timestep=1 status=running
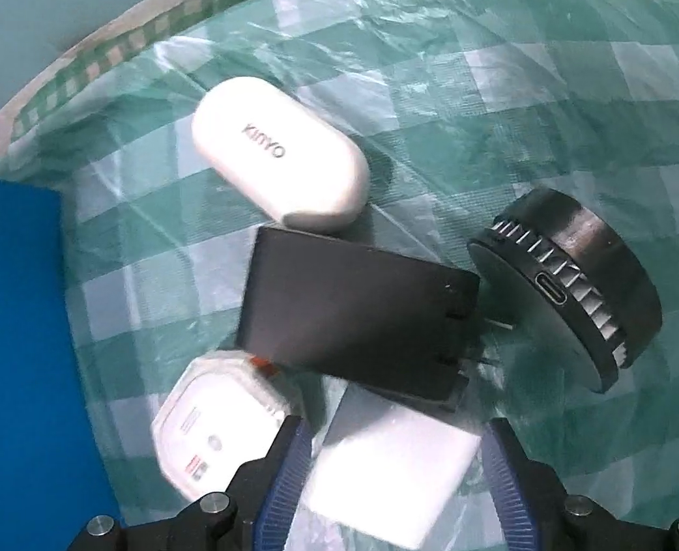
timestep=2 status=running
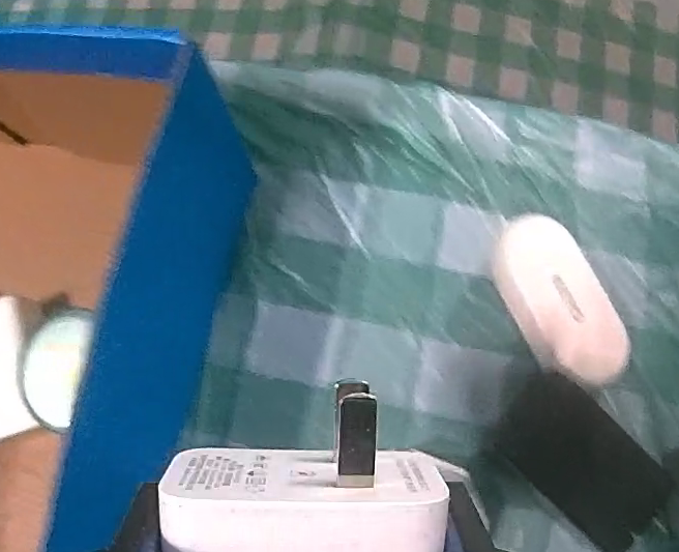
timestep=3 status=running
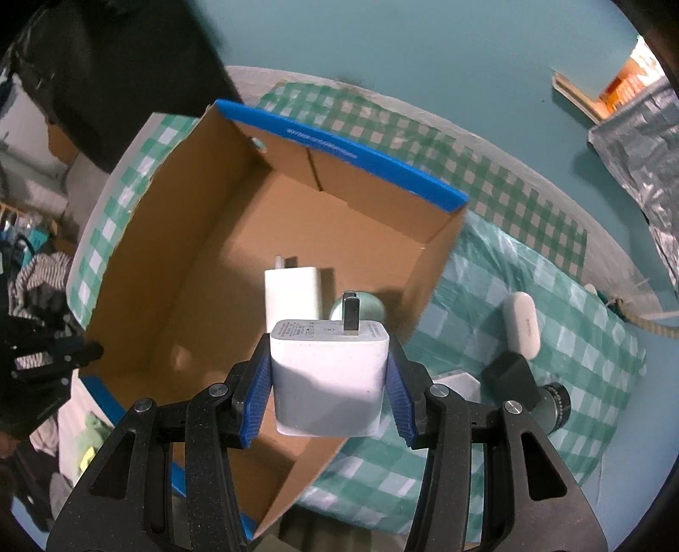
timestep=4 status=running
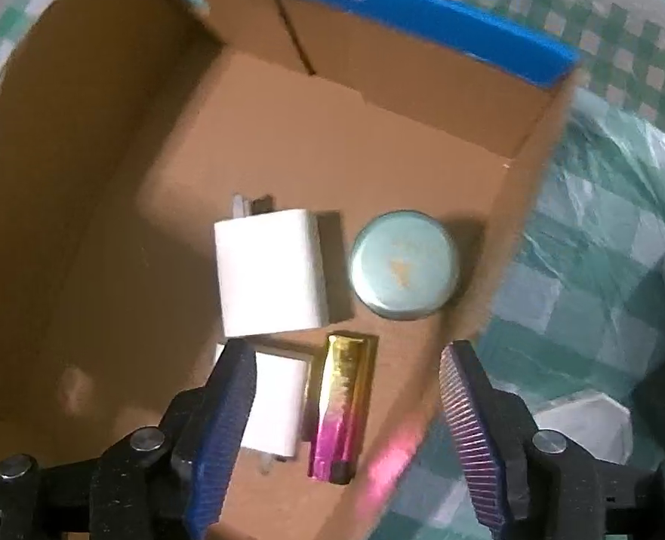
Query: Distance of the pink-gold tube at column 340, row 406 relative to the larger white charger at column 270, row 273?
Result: 3.0 inches
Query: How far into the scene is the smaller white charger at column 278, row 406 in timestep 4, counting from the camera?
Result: 8.6 inches
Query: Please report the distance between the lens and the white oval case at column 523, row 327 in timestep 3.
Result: 8.1 inches
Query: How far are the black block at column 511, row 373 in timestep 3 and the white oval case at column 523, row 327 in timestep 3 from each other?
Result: 1.9 inches
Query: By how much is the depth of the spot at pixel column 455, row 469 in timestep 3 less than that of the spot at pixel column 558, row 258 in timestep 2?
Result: 7.6 inches
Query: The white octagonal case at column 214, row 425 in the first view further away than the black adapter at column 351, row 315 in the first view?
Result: yep
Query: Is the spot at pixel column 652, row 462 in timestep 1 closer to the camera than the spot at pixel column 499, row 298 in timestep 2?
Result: yep
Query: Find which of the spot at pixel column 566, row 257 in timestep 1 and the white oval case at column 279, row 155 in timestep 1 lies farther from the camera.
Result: the white oval case at column 279, row 155 in timestep 1
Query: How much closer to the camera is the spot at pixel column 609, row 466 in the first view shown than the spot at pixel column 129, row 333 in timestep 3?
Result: 3.7 inches
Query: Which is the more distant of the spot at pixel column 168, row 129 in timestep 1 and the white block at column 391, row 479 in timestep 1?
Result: the spot at pixel column 168, row 129 in timestep 1
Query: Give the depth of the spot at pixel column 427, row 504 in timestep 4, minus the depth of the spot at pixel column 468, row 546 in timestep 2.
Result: 5.3 inches
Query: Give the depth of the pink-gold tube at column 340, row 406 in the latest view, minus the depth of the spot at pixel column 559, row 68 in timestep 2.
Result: -17.1 inches
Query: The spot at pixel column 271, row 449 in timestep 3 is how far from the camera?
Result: 9.3 inches
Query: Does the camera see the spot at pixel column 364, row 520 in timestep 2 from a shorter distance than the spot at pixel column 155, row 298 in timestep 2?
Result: yep
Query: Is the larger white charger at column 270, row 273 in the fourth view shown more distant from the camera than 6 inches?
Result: yep
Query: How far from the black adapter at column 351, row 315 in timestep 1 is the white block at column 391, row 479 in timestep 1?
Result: 2.3 inches
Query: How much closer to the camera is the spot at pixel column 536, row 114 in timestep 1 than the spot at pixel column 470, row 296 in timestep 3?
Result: 4.3 inches
